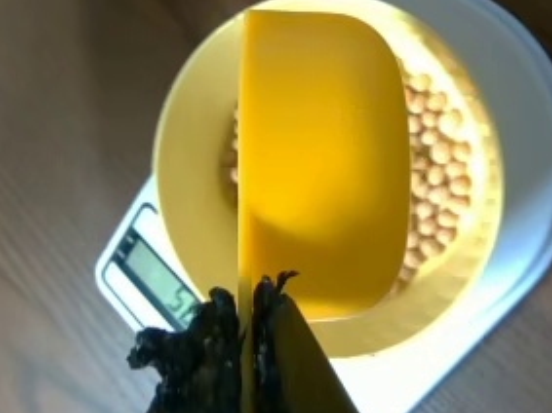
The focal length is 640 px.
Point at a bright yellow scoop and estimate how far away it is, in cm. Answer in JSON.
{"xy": [322, 110], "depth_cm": 11.9}
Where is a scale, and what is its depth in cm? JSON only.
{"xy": [387, 378], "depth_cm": 25.2}
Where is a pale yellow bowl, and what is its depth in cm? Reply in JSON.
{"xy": [197, 115], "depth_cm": 24.2}
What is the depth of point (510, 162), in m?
0.22
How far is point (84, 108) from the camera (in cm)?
35.8
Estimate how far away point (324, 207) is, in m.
0.12
